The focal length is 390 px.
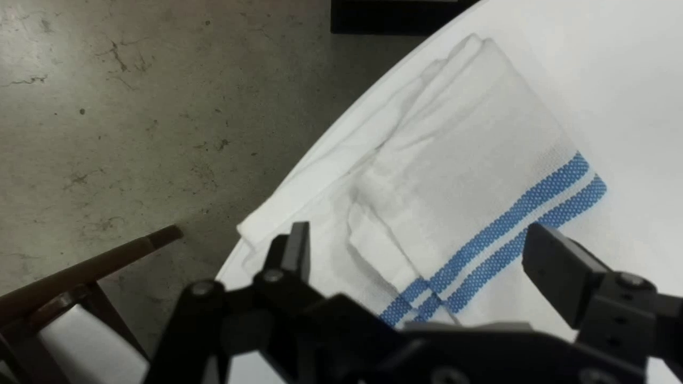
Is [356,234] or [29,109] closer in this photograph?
[356,234]

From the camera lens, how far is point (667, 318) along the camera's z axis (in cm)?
11.2

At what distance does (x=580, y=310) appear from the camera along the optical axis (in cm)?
12.8

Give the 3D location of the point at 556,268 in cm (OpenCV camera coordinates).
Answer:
(7.6, 2.7, 13.9)

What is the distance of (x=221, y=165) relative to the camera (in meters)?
0.981

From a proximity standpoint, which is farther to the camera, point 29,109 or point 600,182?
point 29,109

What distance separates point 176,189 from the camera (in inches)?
38.99

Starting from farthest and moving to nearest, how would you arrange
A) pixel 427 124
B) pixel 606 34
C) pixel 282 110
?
pixel 282 110 → pixel 606 34 → pixel 427 124

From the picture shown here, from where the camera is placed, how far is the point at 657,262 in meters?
0.214

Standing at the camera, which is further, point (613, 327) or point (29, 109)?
point (29, 109)

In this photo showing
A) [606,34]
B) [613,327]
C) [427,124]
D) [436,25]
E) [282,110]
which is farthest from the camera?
[282,110]

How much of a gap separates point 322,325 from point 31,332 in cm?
62.8

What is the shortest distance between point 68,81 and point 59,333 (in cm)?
71.1

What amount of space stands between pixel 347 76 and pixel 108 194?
675 mm

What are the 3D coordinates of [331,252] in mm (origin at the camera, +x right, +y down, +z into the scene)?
(-6, 32, 215)

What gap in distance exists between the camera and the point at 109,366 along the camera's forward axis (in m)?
0.539

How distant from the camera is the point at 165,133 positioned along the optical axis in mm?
982

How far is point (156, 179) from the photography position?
99.0 cm

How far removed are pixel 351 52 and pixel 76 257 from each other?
0.874 m

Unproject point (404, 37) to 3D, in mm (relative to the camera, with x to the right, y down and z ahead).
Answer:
(148, -376, 942)

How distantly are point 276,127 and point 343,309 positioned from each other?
2.990 feet

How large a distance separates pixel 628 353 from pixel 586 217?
0.495 ft

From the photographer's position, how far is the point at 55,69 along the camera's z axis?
97.8 centimetres
